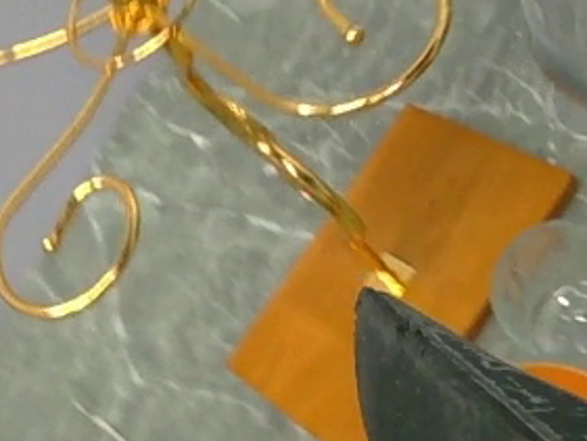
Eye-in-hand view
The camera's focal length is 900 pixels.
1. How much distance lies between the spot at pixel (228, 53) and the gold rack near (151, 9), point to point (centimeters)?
around 41.1 centimetres
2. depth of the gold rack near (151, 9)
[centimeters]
around 32.3 centimetres
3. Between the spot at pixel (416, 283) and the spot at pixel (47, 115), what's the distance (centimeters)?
around 32.5 centimetres
